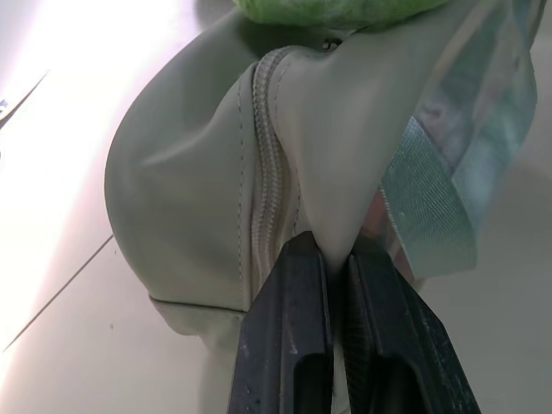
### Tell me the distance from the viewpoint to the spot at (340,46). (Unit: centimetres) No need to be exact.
9 cm

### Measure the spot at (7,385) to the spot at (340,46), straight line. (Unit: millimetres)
236 mm

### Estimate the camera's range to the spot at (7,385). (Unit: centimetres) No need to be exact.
21 cm

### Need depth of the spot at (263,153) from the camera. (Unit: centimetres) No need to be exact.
10 cm

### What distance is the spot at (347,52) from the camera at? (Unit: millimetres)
90 mm

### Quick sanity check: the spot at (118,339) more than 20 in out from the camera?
no

